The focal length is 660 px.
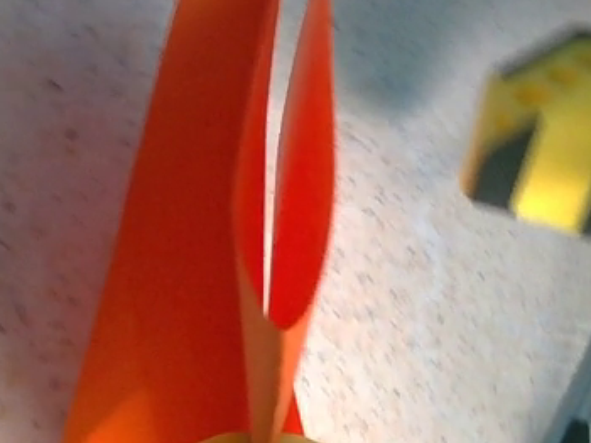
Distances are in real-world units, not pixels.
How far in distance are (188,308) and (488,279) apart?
0.757 feet

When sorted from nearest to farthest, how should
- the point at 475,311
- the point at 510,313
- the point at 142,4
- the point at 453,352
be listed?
1. the point at 142,4
2. the point at 453,352
3. the point at 475,311
4. the point at 510,313

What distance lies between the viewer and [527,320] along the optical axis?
0.401 meters

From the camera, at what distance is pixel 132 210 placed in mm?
152

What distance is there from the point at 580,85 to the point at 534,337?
265 millimetres

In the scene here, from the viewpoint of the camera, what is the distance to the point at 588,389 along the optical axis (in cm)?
53.6

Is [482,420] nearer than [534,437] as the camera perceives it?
Yes

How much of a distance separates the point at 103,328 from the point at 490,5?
0.881ft

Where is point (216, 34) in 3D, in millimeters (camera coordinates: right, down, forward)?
(-20, -48, 168)

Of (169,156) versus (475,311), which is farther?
(475,311)

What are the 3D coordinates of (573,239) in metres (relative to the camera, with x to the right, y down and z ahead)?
(0.198, 0.013, 0.483)

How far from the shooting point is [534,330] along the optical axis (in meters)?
0.411

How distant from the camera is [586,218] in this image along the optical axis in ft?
0.683

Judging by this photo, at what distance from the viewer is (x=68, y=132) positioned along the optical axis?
13.7cm

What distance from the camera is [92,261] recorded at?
0.468ft

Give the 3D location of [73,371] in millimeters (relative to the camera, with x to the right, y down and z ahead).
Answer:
(-48, 32, 139)

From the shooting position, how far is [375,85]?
242 millimetres

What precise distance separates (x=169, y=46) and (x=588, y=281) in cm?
45.7

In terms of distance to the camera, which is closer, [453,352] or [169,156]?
[169,156]

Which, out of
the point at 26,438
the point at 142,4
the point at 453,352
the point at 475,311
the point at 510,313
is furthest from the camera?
the point at 510,313

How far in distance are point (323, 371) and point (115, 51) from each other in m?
0.125

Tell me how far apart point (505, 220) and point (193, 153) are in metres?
0.244

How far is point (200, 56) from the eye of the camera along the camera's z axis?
0.165 meters
